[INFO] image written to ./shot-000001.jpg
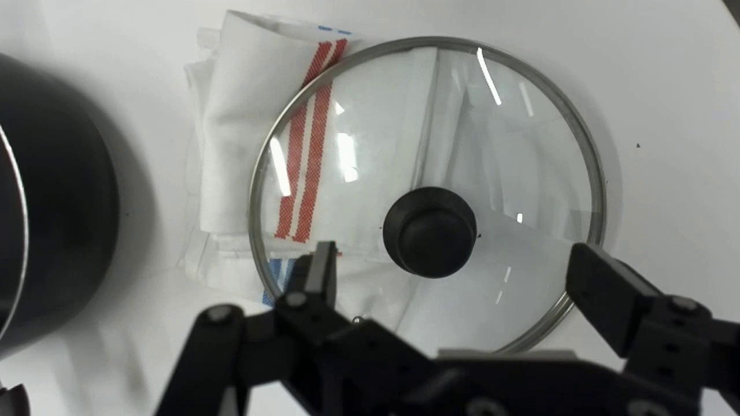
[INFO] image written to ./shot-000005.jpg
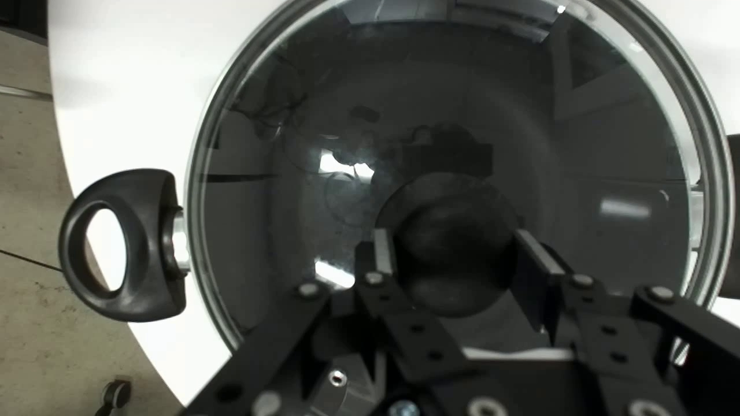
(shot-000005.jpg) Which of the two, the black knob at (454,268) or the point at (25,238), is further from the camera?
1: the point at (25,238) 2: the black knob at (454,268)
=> 1: the point at (25,238)
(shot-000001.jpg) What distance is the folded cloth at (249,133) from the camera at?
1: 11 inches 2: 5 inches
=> 1: 11 inches
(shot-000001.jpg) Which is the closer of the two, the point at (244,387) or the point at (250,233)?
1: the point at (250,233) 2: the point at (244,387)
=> 2: the point at (244,387)
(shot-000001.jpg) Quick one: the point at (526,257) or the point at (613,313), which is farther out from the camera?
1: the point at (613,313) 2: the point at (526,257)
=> 2: the point at (526,257)
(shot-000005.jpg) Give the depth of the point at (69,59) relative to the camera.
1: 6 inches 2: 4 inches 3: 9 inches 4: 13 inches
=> 4: 13 inches
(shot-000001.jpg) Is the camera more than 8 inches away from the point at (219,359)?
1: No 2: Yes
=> 1: No
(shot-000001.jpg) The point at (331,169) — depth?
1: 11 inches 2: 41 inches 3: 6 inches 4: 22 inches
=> 1: 11 inches
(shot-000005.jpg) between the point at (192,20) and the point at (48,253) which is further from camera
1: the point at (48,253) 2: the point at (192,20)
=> 1: the point at (48,253)
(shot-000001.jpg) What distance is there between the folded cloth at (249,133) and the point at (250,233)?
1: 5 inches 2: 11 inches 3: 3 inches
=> 3: 3 inches
